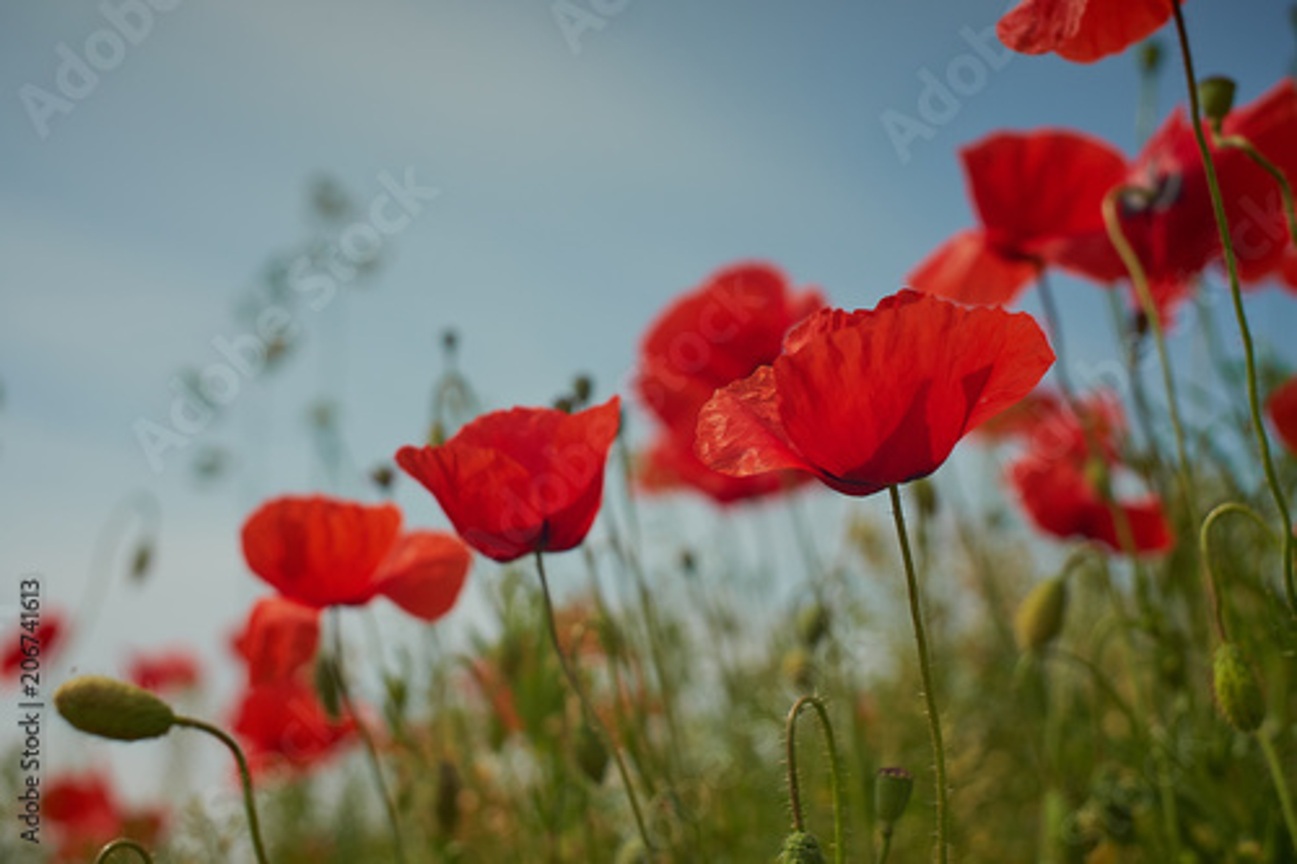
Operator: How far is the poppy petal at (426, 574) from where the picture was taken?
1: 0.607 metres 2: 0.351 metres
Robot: 2: 0.351 metres
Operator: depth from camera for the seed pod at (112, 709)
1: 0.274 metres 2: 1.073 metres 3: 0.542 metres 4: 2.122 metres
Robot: 1: 0.274 metres
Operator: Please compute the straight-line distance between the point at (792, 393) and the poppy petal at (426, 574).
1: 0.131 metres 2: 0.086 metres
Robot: 1: 0.131 metres
